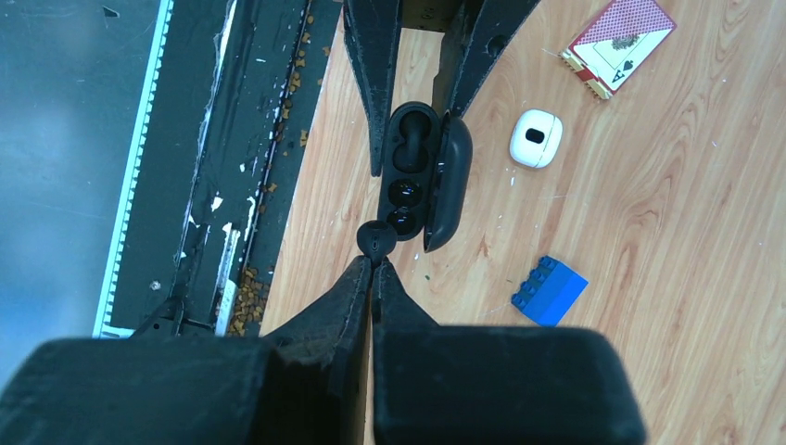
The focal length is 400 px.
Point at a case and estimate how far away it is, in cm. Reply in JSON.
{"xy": [408, 171], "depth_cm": 18.4}
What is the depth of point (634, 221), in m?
0.422
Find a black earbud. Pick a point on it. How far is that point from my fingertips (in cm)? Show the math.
Where the fingertips would meet: pixel (373, 268), depth ~ 14.9 cm
Black earbud: pixel (374, 238), depth ~ 14.8 cm
Forward = object depth - fingertip depth = 14.8 - 14.9 = -0.1 cm
Right of the fingertips ~ 0.1 cm
Down from the fingertips ~ -1.1 cm
Distance = sqrt(forward**2 + right**2 + down**2) = sqrt((-0.1)**2 + 0.1**2 + (-1.1)**2) = 1.1 cm
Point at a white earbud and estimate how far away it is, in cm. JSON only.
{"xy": [536, 138], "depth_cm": 38.5}
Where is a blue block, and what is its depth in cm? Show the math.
Location: (550, 290)
Edge pixels: (529, 317), (568, 266)
Size in the image = sqrt((568 - 529)**2 + (317 - 266)**2) = 64 px
Actual size ~ 6.3 cm
Distance = focal length * actual size / size in the image = 400 * 6.3 / 64 = 39.4 cm
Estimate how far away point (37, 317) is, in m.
0.401
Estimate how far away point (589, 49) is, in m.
0.377
